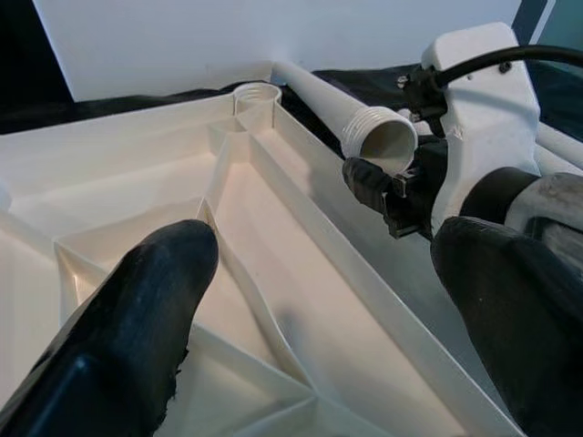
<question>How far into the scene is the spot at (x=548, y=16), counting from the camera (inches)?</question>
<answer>28.1in</answer>
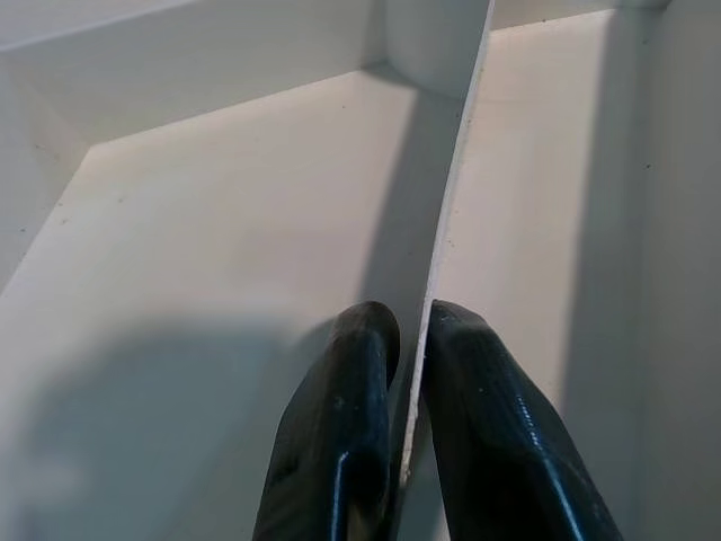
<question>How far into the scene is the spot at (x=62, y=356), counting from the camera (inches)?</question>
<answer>5.5in</answer>
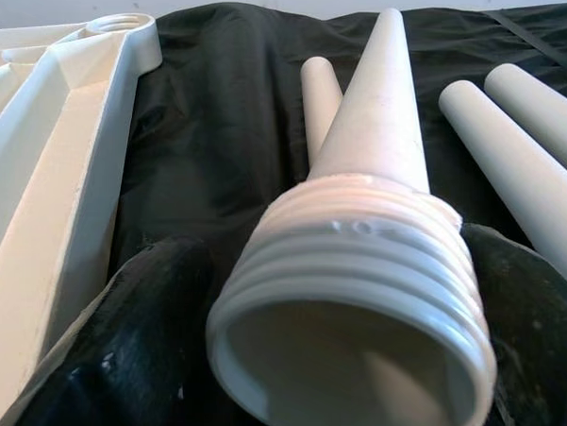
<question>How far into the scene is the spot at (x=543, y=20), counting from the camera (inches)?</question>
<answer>16.2in</answer>
